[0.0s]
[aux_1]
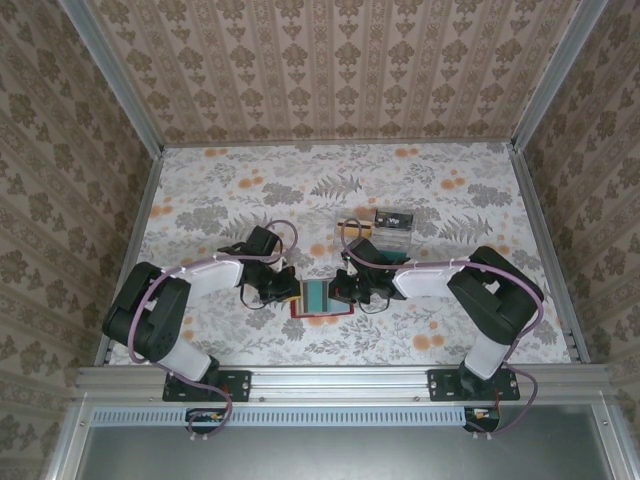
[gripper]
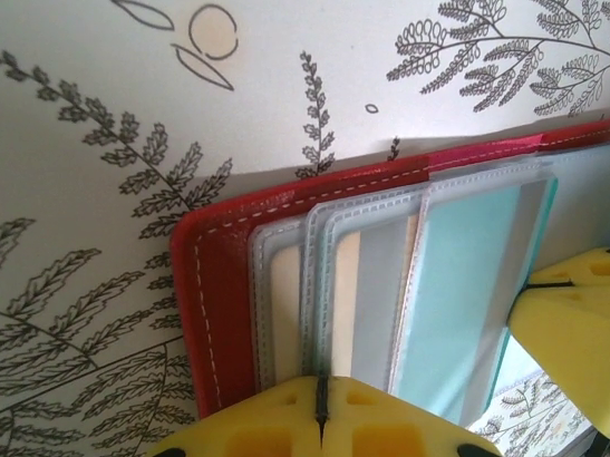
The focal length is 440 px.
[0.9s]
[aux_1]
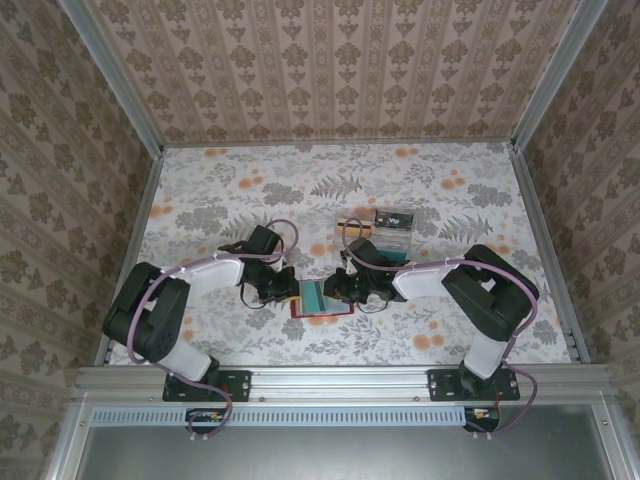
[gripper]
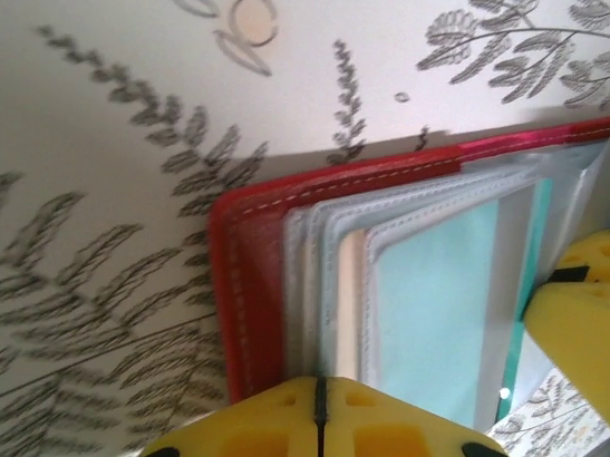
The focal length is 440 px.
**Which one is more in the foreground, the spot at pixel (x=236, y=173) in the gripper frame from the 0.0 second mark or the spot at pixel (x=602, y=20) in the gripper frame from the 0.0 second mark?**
The spot at pixel (x=236, y=173) in the gripper frame from the 0.0 second mark.

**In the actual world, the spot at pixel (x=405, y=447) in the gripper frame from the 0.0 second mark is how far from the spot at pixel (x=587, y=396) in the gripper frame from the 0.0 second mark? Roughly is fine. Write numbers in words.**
Three inches.

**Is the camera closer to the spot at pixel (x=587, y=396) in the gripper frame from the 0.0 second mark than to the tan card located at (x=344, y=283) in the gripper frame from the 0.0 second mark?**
No.

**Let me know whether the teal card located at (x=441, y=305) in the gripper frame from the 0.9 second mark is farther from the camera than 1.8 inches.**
Yes.

